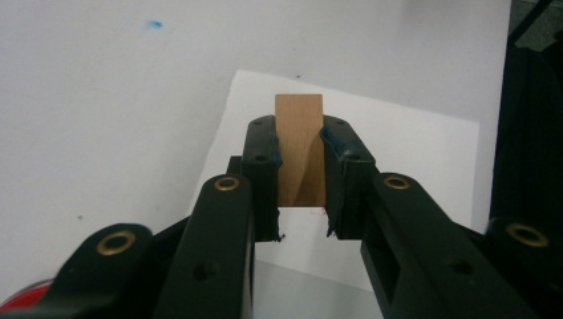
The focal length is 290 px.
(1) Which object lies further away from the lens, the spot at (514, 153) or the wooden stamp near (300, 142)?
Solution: The spot at (514, 153).
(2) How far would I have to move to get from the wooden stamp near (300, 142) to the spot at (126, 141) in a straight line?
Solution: About 12.2cm.
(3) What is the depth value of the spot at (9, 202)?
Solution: About 16.4cm.
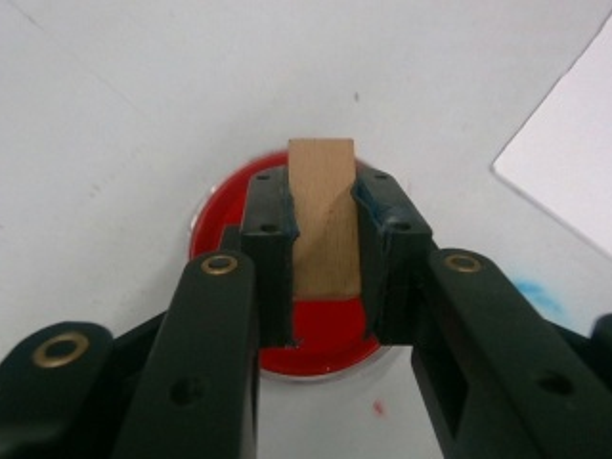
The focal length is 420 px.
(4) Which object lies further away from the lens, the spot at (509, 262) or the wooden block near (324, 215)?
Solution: The spot at (509, 262).
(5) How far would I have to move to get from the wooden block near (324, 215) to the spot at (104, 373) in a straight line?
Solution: About 6.0cm.
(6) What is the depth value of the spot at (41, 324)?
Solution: About 14.7cm.
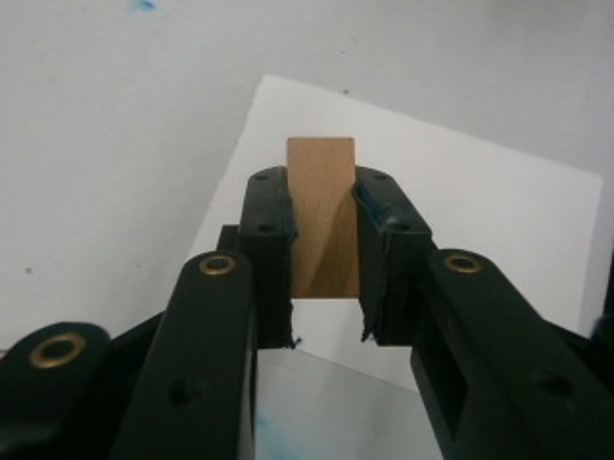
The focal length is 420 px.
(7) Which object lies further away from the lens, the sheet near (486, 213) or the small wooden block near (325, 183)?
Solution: The sheet.
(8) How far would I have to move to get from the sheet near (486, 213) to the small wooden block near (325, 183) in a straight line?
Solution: About 9.3cm.
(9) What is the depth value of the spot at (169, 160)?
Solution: About 17.3cm.
